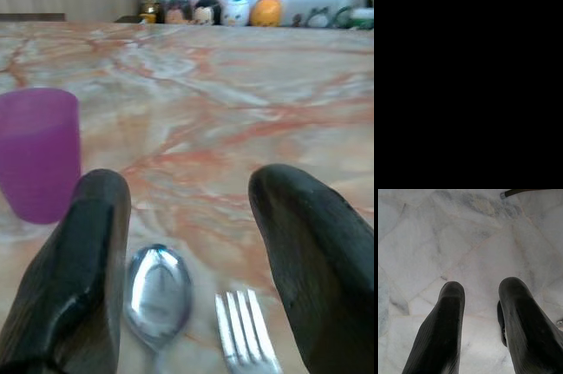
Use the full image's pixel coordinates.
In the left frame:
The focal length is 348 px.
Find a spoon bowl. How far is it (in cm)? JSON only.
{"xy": [161, 291], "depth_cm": 19.6}
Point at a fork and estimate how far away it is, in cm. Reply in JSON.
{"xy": [246, 342], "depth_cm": 17.8}
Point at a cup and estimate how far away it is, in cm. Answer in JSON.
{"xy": [28, 150], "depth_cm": 20.7}
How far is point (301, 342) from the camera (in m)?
0.078
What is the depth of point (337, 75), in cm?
46.5
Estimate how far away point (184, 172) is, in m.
0.302
